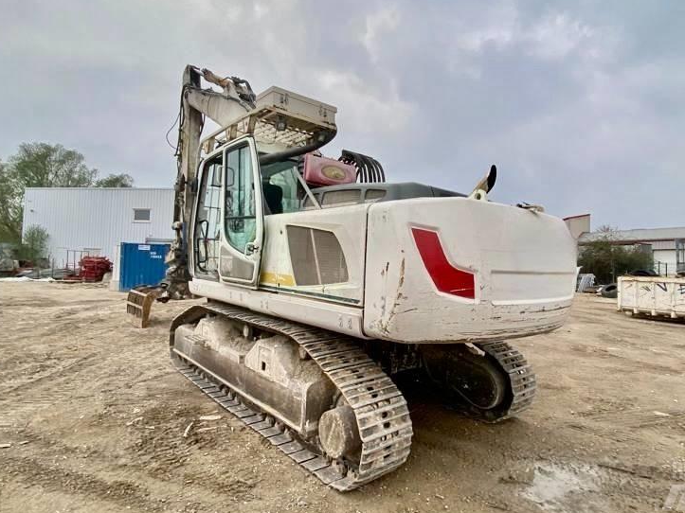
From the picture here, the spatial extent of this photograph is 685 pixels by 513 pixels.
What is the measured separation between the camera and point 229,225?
4069 millimetres

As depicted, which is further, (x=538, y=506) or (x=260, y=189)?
(x=260, y=189)

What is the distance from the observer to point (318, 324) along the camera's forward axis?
2.89 m

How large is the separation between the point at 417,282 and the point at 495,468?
71.4 inches

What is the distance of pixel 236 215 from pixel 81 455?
2.25m

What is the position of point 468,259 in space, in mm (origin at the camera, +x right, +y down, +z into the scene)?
(749, 19, 2385)

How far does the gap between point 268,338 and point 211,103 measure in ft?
15.3

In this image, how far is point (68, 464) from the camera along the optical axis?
312 cm

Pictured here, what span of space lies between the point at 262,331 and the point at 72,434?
174 cm

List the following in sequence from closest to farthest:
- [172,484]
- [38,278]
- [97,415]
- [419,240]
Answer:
1. [419,240]
2. [172,484]
3. [97,415]
4. [38,278]

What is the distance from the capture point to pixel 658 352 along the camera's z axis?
7352mm

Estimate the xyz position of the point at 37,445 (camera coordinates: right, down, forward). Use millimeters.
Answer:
(-2401, 1493, 3418)

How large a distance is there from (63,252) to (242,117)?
31.3 m

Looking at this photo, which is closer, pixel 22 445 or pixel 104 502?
pixel 104 502

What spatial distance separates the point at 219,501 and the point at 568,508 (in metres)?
2.21

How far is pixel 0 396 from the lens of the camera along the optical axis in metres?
4.59

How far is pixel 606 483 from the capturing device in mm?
2869

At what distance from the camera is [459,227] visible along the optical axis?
235cm

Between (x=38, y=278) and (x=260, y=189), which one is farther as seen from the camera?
(x=38, y=278)

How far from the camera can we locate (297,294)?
3.13 meters

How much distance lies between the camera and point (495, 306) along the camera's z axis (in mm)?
2491

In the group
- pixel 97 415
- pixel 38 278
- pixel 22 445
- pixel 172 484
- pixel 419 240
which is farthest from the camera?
pixel 38 278

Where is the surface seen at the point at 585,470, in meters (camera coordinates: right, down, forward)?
(1.85, 1.63, 3.04)
